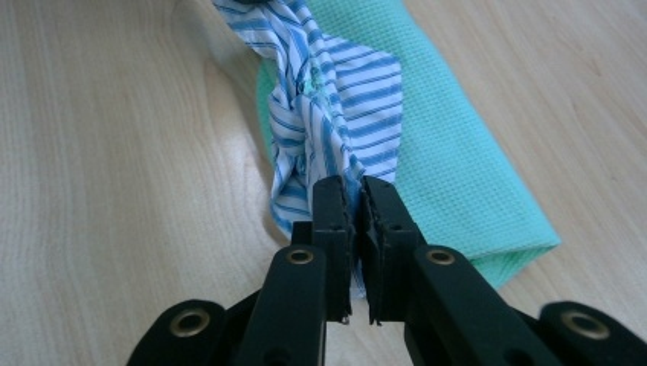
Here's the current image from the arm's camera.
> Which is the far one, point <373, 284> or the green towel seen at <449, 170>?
The green towel seen at <449, 170>
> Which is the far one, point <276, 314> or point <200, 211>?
Point <200, 211>
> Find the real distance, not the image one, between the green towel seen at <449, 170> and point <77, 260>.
15.8 cm
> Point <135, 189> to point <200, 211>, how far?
2.7 cm
